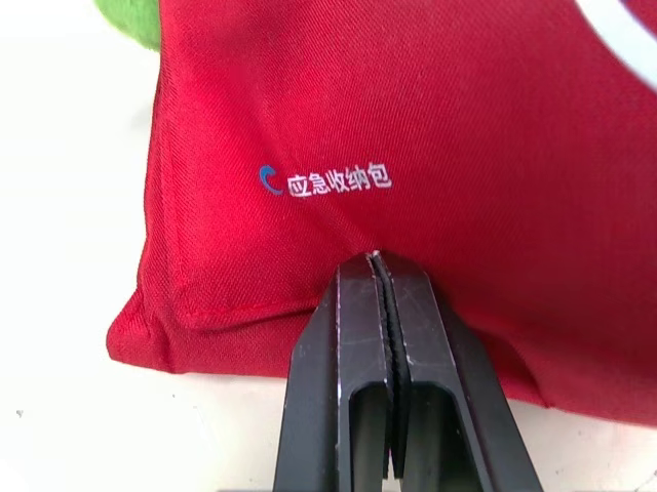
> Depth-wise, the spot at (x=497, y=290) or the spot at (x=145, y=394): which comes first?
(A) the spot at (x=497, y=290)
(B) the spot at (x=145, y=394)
(A)
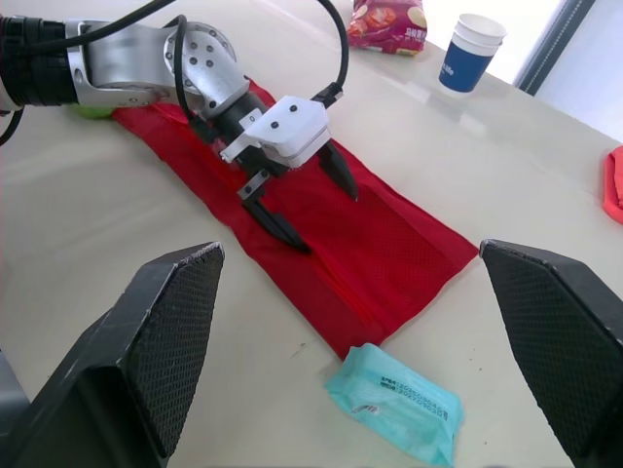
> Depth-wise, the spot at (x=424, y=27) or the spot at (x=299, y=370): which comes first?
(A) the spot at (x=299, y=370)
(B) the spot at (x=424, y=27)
(A)
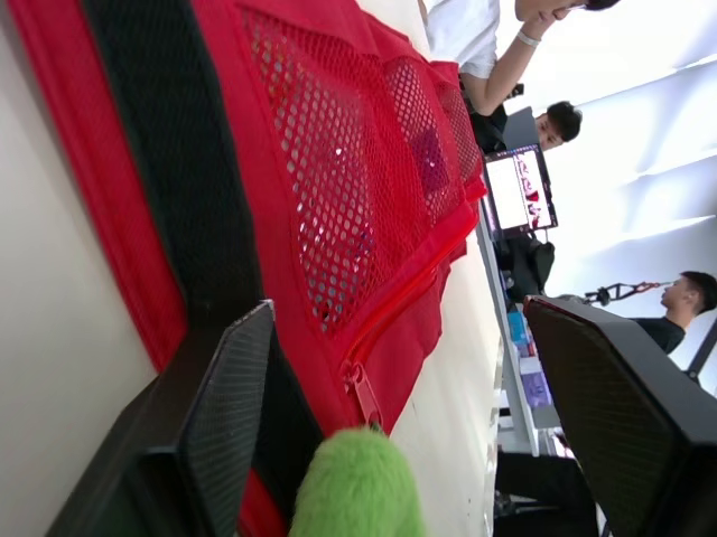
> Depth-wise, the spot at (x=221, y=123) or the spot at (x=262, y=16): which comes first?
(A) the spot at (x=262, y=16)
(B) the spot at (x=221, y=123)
(B)
